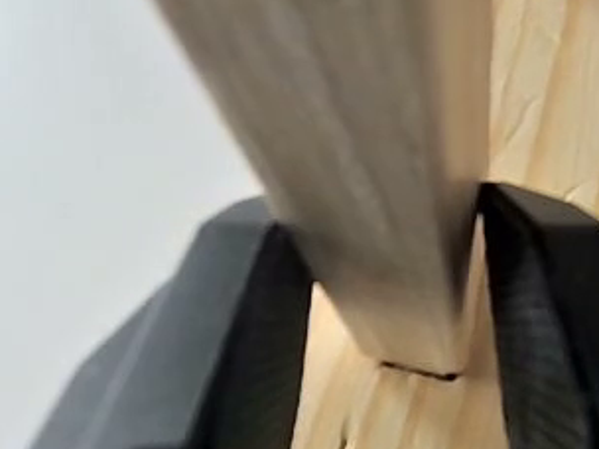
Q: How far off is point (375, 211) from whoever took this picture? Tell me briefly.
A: About 6.5 cm from the camera.
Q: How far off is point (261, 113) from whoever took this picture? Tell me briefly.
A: About 5.8 cm from the camera.
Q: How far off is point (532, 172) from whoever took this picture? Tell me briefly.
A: About 13.6 cm from the camera.
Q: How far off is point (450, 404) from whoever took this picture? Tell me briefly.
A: About 10.6 cm from the camera.
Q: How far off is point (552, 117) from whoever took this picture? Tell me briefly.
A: About 14.4 cm from the camera.
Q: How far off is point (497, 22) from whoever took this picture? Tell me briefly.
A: About 16.0 cm from the camera.
